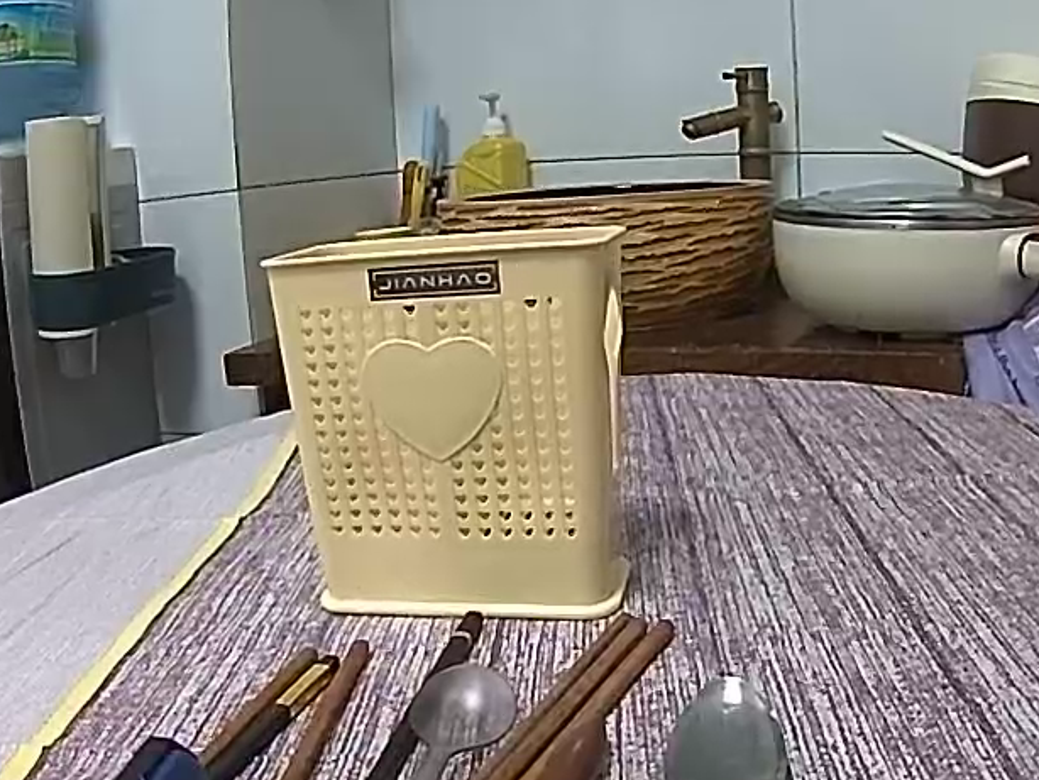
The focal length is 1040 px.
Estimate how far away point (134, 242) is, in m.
1.18
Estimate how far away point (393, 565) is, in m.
0.43
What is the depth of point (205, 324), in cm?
119.2
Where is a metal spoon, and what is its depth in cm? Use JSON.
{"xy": [723, 770], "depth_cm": 29.5}
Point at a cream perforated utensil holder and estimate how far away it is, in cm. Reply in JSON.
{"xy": [450, 366], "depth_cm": 40.2}
